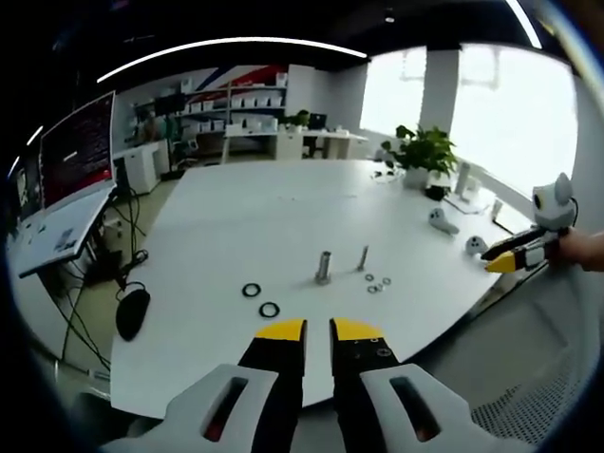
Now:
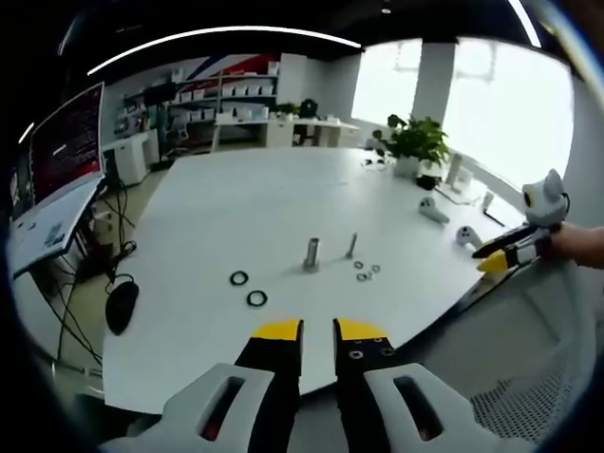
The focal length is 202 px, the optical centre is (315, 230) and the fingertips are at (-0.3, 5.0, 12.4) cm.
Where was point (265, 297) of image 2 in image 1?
[278, 308]
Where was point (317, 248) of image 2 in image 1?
[329, 261]
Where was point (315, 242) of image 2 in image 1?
[327, 255]
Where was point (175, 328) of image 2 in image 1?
[186, 336]
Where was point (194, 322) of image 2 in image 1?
[205, 331]
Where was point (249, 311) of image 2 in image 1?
[261, 322]
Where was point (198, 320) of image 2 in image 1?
[210, 330]
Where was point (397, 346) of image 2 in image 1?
[407, 356]
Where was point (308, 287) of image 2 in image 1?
[320, 299]
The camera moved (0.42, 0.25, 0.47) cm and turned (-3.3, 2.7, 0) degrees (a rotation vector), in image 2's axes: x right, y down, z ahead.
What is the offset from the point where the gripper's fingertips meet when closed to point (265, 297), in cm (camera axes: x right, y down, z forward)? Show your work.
Match in image 1: (278, 308)
Lens distortion: small
Without the rotation = (278, 308) rotated by (3.3, -2.7, 0) degrees = (269, 296)
Disparity in x = 269 − 265 = 4 px, too small to triangulate
Depth by eye ≈ 31.8 cm
Right of the camera ≈ -8.3 cm
Down from the camera ≈ 11.1 cm
From the fingertips = (right, down, depth) − fingertips = (-8.3, 11.1, 31.8) − (-0.3, 5.0, 12.4) = (-8.0, 6.1, 19.4) cm
Would closing now pinch that exact spot? no
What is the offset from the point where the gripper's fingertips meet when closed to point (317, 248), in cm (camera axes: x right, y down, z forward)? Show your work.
Match in image 1: (329, 261)
Lens distortion: small
Without the rotation = (329, 261) rotated by (3.3, -2.7, 0) degrees = (319, 249)
Disparity in x = 319 − 317 = 2 px, too small to triangulate
Depth by eye ≈ 35.1 cm
Right of the camera = (x − centre x) × depth ÷ focal length = (317 − 315) × 35.1 ÷ 202 = 0.3 cm
Down from the camera = (y − centre y) × depth ÷ focal length = (248 − 230) × 35.1 ÷ 202 = 3.1 cm
From the fingertips = (right, down, depth) − fingertips = (0.3, 3.1, 35.1) − (-0.3, 5.0, 12.4) = (0.6, -1.9, 22.7) cm
Would closing now pinch that exact spot? no
